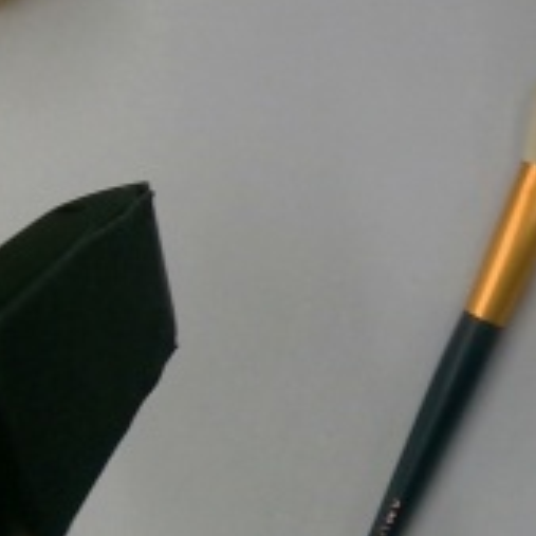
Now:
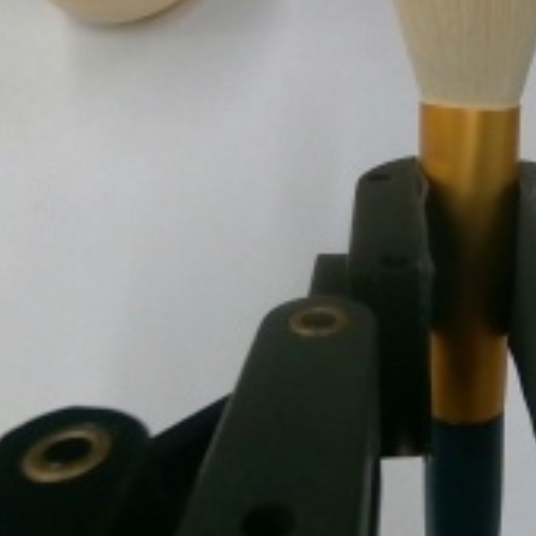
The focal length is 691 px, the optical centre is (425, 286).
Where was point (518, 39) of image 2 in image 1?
moved
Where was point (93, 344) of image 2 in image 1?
hidden
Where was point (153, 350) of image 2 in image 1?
hidden
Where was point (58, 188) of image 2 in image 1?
out of view
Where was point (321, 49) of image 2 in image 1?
out of view
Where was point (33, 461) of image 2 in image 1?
on the gripper
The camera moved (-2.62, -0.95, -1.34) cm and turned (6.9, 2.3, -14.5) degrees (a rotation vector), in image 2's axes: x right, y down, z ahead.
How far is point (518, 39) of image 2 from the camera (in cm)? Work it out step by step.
Match in image 1: it moved, so can't triangulate
Depth by eye ≈ 9.1 cm
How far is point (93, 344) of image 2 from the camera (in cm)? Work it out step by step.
Match in image 1: hidden, so can't triangulate
Depth by eye ≈ 27.4 cm
